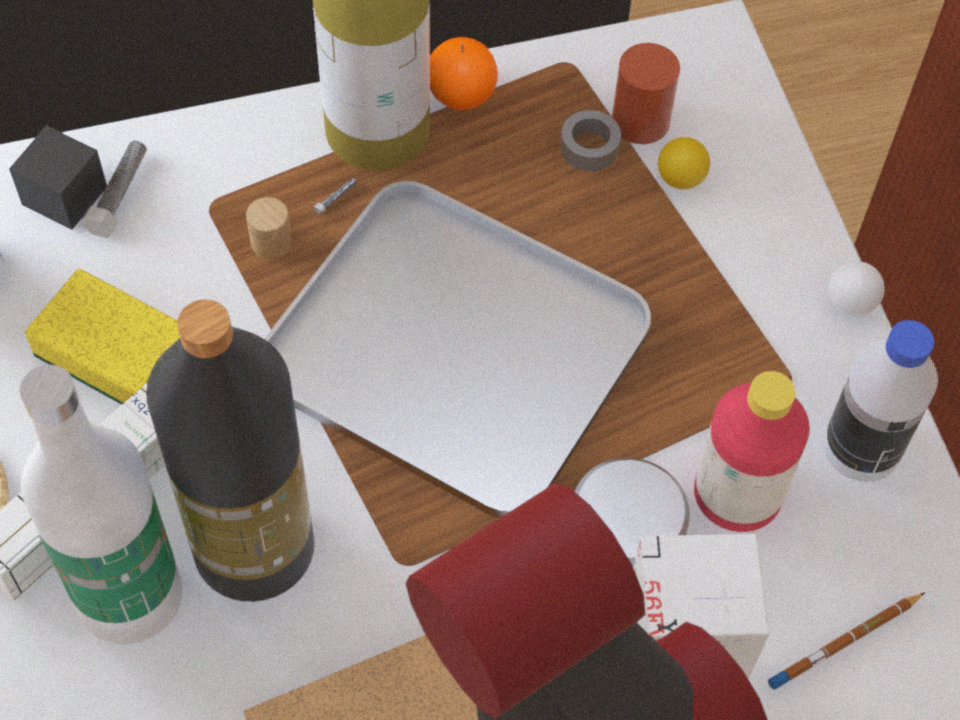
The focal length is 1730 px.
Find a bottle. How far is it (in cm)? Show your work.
Pixel: (751, 453)
Endpoints: (708, 436), (797, 465)
Size in the image = √((797 - 708)² + (465 - 436)²) = 94 px
True size ≈ 6.4 cm
Distance from the camera = focal length × true size / size in the image = 1730 × 6.4 / 94 = 117.8 cm
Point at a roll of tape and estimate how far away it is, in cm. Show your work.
Pixel: (591, 125)
Endpoints: (561, 136), (619, 144)
Size in the image = √((619 - 561)² + (144 - 136)²) = 59 px
True size ≈ 4.8 cm
Distance from the camera = focal length × true size / size in the image = 1730 × 4.8 / 59 = 140.7 cm
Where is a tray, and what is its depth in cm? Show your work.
Pixel: (458, 346)
Endpoints: (319, 268), (593, 419)
Size in the image = √((593 - 319)² + (419 - 268)²) = 313 px
True size ≈ 25.1 cm
Distance from the camera = focal length × true size / size in the image = 1730 × 25.1 / 313 = 138.7 cm
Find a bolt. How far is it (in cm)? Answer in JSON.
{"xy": [333, 197], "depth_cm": 140.0}
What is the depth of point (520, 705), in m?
0.76
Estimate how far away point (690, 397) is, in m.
1.32
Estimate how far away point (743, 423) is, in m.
1.17
